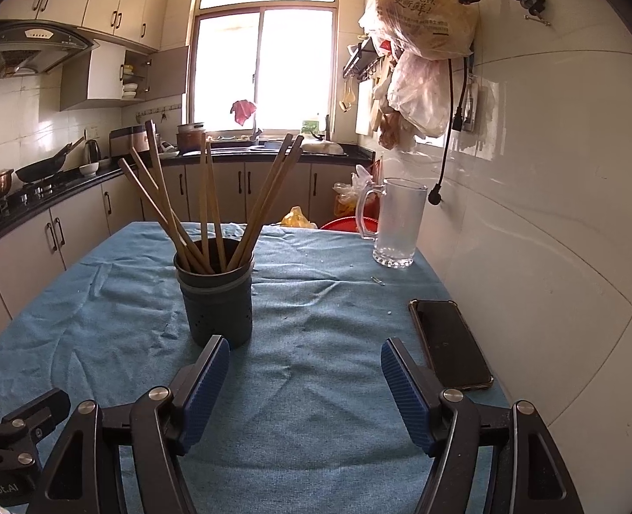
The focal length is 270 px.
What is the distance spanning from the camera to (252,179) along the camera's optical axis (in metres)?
1.452

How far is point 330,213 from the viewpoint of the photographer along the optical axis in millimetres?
1552

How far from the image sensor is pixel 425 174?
763 millimetres

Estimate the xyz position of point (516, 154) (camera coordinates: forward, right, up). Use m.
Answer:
(0.356, 0.360, 0.187)

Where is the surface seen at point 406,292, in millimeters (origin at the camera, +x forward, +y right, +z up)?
(408, 144, -55)

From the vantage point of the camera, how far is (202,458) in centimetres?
15.7

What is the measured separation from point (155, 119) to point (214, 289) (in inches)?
87.37

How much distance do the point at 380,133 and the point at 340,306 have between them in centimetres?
89.1

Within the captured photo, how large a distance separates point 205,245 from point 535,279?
47.5 centimetres

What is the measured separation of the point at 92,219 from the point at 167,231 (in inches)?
49.64

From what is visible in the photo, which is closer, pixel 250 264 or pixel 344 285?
pixel 250 264

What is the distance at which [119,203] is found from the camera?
1233 millimetres

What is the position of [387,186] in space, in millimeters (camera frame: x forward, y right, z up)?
(445, 125, 123)

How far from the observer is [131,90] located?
1.436 meters

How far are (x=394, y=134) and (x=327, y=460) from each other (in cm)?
109.5

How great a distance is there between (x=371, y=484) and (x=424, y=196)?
16.54 inches

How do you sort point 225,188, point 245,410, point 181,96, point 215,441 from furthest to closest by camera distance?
point 181,96 > point 225,188 > point 245,410 > point 215,441

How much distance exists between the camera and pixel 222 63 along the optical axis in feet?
5.412

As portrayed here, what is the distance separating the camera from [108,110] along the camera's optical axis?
56.09 inches

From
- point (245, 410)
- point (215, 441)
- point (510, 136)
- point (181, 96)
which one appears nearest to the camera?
point (215, 441)

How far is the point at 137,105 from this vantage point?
160.7cm

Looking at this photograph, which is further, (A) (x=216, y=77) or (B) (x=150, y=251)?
(A) (x=216, y=77)
